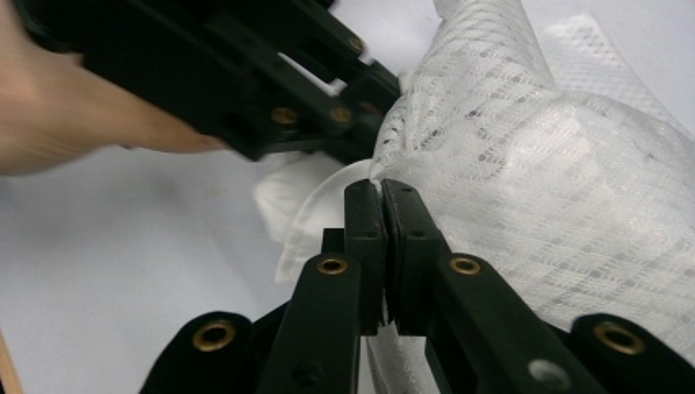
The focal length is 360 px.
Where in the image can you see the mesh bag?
(556,189)

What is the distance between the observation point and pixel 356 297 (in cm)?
6.1

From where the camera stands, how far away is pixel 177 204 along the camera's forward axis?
0.680ft

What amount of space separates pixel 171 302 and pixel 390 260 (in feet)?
0.50

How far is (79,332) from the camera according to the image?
0.18 meters

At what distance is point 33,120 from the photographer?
11.2 cm

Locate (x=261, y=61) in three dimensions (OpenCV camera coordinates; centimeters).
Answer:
(-2.2, -3.5, 9.3)

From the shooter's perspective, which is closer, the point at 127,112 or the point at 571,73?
the point at 127,112

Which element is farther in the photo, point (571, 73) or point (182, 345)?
point (571, 73)

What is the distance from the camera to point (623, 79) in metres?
0.24

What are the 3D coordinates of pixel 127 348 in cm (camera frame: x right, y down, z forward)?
(-11.0, 7.6, 17.7)

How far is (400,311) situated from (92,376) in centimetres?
17.7

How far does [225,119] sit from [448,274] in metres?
0.07

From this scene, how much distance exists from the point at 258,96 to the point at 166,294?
5.52 inches

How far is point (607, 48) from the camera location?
0.25 metres

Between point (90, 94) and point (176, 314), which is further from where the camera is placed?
point (176, 314)

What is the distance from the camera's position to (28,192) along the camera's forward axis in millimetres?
210

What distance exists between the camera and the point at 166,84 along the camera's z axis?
0.09 metres
